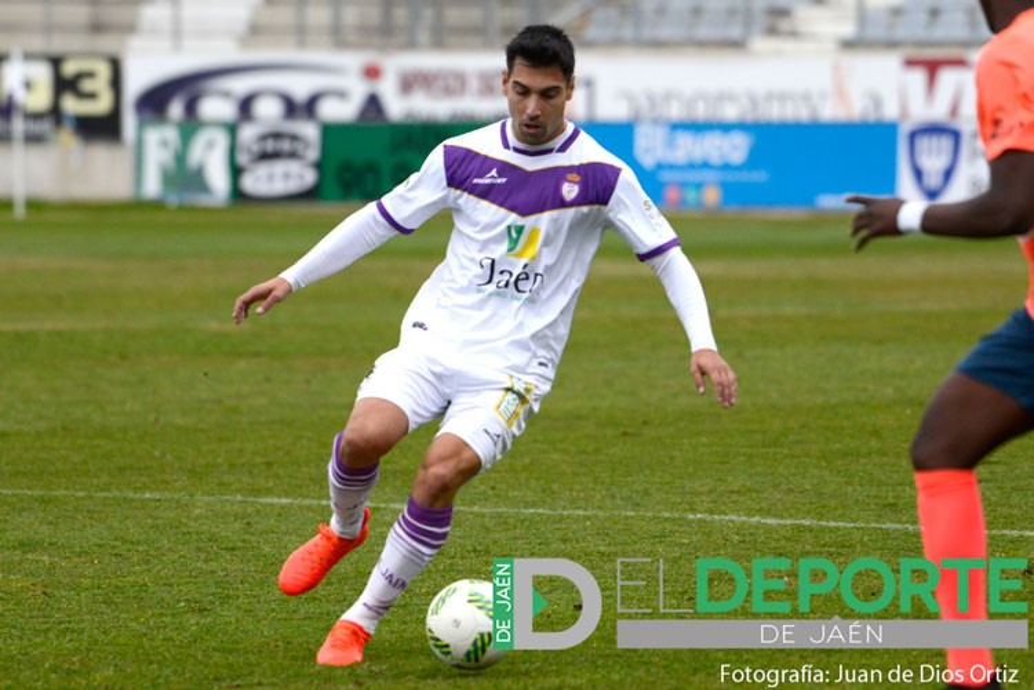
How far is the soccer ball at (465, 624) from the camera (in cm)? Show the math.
Edges: (465, 578), (465, 669)
Actual span ≈ 28.5 cm
Span in pixels = 669 - 578 = 91 px
Focal length ≈ 3620 px
Distance from the camera = focal length · actual span / span in pixels = 3620 · 28.5 / 91 = 1133.7 cm
